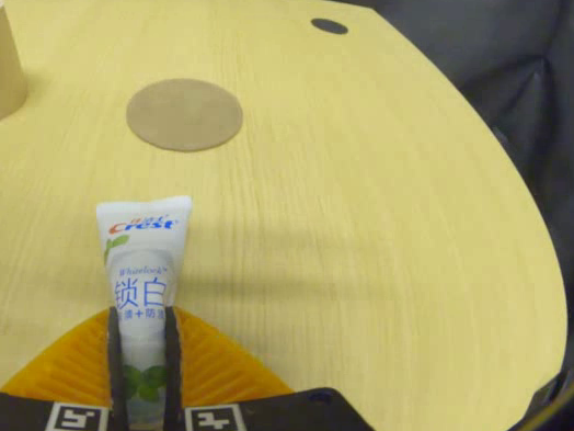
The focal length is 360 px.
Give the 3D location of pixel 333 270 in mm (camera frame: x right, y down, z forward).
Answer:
(28, 35, 199)

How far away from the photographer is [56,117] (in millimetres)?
205

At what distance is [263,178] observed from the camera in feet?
0.732

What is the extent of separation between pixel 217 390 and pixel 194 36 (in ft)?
1.192

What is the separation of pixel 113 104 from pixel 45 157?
0.075 metres

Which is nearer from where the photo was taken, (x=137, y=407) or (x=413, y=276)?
(x=137, y=407)

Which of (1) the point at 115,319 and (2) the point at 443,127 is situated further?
(2) the point at 443,127

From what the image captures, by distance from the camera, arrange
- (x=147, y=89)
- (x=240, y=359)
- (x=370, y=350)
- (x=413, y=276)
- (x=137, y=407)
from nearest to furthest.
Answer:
(x=137, y=407), (x=240, y=359), (x=370, y=350), (x=413, y=276), (x=147, y=89)

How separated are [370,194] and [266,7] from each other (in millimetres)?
363

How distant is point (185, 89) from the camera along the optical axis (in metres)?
0.256

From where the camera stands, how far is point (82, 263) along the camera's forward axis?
0.511ft

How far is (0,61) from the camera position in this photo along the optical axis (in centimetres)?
15.8

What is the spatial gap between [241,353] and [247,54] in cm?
31.0

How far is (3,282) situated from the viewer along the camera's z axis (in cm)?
13.3

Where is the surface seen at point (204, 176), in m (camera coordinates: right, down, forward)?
(-0.051, -0.028, 0.211)

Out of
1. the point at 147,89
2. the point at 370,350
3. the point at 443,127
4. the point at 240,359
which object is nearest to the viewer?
the point at 240,359

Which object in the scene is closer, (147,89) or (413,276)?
(413,276)

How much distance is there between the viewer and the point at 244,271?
0.183m

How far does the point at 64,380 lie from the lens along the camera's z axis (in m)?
0.078

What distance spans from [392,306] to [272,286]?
7.6cm

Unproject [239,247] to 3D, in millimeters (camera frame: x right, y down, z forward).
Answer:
(-25, 20, 190)

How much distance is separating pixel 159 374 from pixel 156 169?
146 millimetres

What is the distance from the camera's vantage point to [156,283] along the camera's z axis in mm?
135
